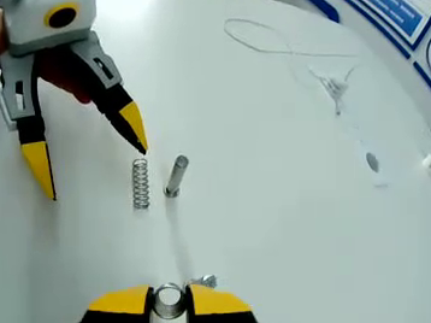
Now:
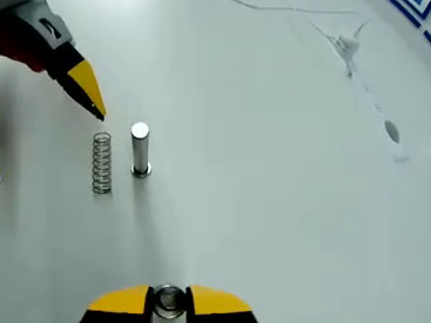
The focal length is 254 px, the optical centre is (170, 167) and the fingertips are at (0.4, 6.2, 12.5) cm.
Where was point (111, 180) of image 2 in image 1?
[149, 198]
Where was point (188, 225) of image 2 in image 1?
[209, 238]
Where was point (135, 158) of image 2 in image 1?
[170, 181]
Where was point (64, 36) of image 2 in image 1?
[115, 77]
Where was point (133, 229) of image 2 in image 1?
[166, 241]
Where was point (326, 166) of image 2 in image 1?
[316, 192]
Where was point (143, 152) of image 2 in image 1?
[179, 177]
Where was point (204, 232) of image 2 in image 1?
[220, 243]
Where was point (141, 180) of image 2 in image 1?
[171, 199]
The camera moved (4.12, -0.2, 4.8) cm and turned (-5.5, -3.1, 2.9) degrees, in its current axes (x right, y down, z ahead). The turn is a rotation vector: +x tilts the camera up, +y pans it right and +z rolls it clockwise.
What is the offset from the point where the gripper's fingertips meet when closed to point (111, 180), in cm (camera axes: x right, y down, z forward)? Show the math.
In image 1: (149, 198)
Lens distortion: small
Corrected for the turn = (149, 198) rotated by (5.5, 3.1, -2.9) degrees = (164, 174)
Disparity in x = 164 - 111 = 53 px
Pixels from centre = 164 - 170 = -6 px
Depth = (focal length * move right - pixels from centre * move ahead) / disparity = (254 * 4.12 - (-6) * 4.8) / 53 = (1046.48 - (-28.8)) / 53 = 1075.28 / 53 = 20.3 cm
Right of the camera = (x - centre x) * depth / focal length = (111 - 170) * 20.3 / 254 = -4.7 cm
Down from the camera = (y - centre y) * depth / focal length = (180 - 167) * 20.3 / 254 = 1.0 cm
From the fingertips = (right, down, depth) - fingertips = (-4.7, 1.0, 20.3) - (0.4, 6.2, 12.5) = (-5.1, -5.2, 7.8) cm
Would the fingertips close on that exact spot? no
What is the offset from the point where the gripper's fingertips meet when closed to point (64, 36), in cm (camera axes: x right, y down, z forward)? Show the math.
In image 1: (115, 77)
Lens distortion: too large to triangulate
Depth by eye: about 17.0 cm
Right of the camera: about -8.4 cm
Down from the camera: about -10.4 cm
From the fingertips = (right, down, depth) - fingertips = (-8.4, -10.4, 17.0) - (0.4, 6.2, 12.5) = (-8.8, -16.6, 4.5) cm
Would the fingertips close on that exact spot? no
